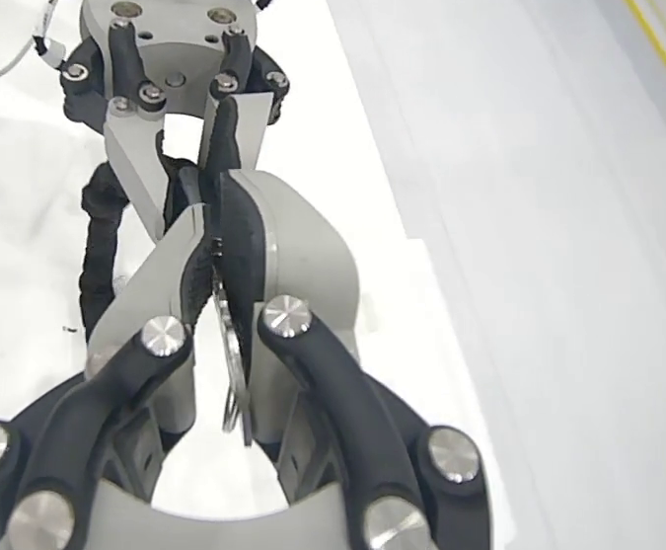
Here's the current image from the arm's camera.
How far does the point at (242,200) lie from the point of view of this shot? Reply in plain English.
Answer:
From the look of it, the point at (242,200) is 0.11 m from the camera.
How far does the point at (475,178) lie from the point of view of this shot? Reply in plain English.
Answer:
From the look of it, the point at (475,178) is 1.58 m from the camera.
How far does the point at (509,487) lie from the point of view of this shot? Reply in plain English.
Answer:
From the look of it, the point at (509,487) is 1.33 m from the camera.
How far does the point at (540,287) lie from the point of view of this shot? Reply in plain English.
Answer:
From the look of it, the point at (540,287) is 1.57 m from the camera.
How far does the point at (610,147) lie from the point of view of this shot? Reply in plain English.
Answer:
From the look of it, the point at (610,147) is 1.98 m from the camera.
